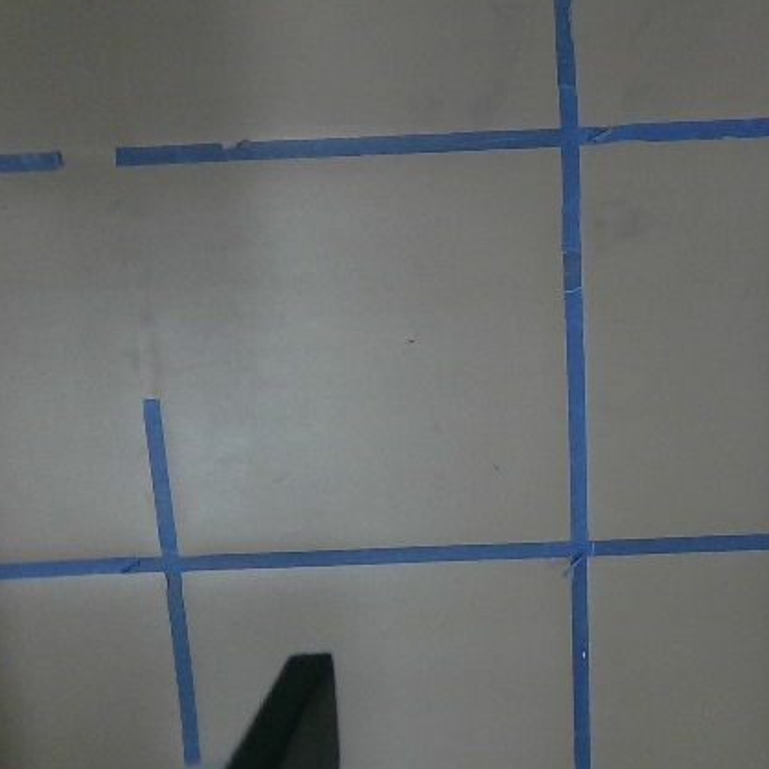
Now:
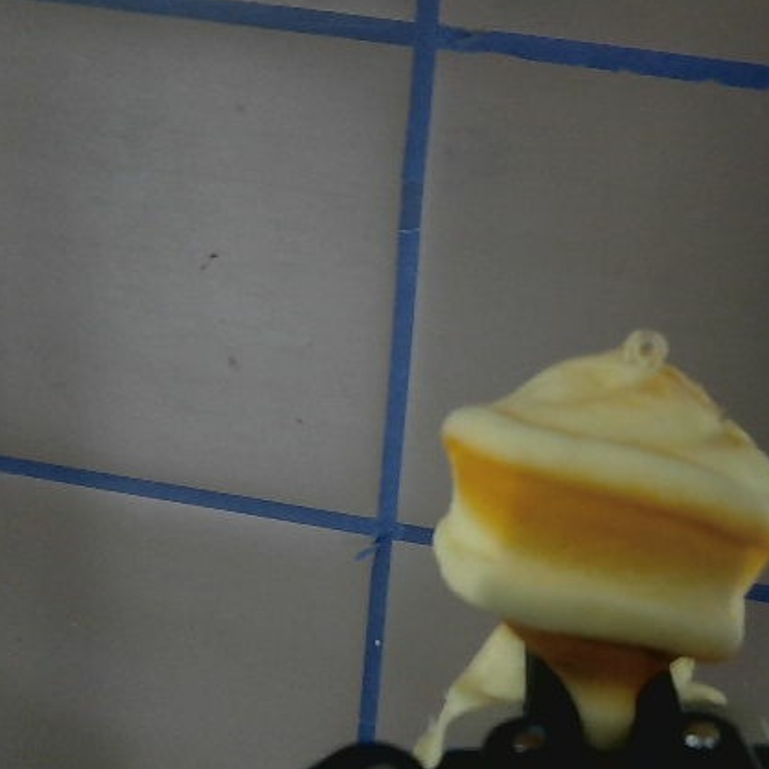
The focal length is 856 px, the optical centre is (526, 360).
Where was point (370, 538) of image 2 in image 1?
[567, 559]
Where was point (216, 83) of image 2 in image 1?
[401, 201]
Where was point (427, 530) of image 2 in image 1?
[618, 541]
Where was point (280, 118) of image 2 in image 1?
[457, 220]
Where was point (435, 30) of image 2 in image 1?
[576, 131]
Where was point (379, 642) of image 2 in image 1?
[585, 655]
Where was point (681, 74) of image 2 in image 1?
out of view
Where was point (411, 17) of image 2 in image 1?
[556, 125]
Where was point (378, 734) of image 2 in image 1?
[592, 743]
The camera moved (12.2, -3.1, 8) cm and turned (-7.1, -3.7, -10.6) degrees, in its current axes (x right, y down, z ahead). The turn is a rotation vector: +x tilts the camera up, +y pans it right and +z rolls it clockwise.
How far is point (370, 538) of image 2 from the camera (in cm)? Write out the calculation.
Match in image 1: (567, 559)
Lens distortion: small
Corrected for the turn = (567, 559) rotated by (7.1, 3.7, 10.6) degrees = (594, 460)
Shift in x = 594 - 370 = 224 px
Pixels from centre = 594 - 526 = 68 px
Depth = (focal length × move right - pixels from centre × move ahead) / shift = (856 × 12.2 - 68 × 8) / 224 = (10443.2 - 544) / 224 = 9899.2 / 224 = 44.2 cm
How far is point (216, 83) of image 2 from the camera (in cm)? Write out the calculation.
Match in image 1: (401, 201)
Lens distortion: small
Corrected for the turn = (401, 201) rotated by (7.1, 3.7, 10.6) degrees = (496, 74)
Shift in x = 496 - 216 = 280 px
Pixels from centre = 496 - 526 = -30 px
Depth = (focal length × move right - pixels from centre × move ahead) / shift = (856 × 12.2 - (-30) × 8) / 280 = (10443.2 - (-240)) / 280 = 10683.2 / 280 = 38.2 cm
